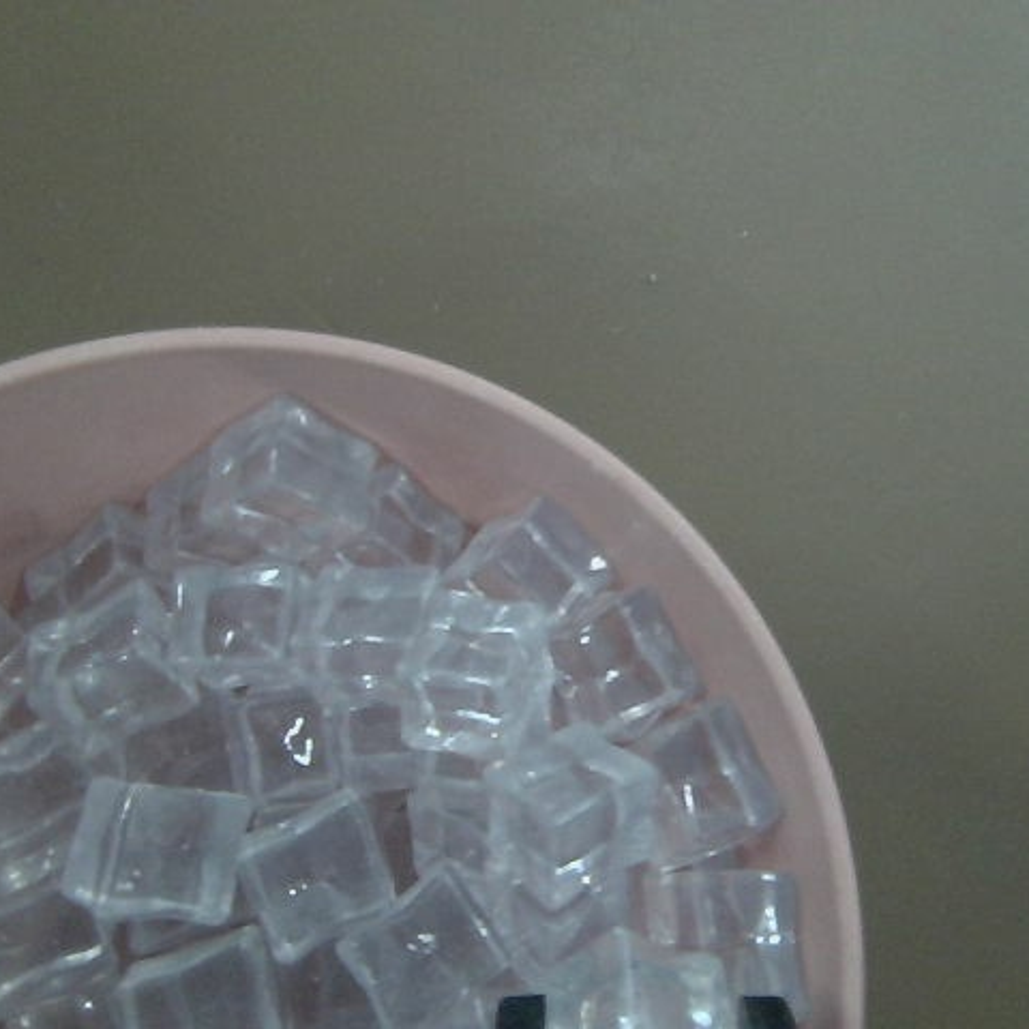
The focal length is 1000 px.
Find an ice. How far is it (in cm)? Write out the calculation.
Location: (155, 847)
Edges: (73, 844), (234, 864)
Apparent span = √((234 − 73)² + (864 − 844)²) = 162 px
Real span ≈ 2.8 cm
Distance = focal length × real span / apparent span = 1000 × 2.8 / 162 = 17.3 cm
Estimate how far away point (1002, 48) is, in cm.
33.0
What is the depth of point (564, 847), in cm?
17.2
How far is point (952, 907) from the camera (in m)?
0.261
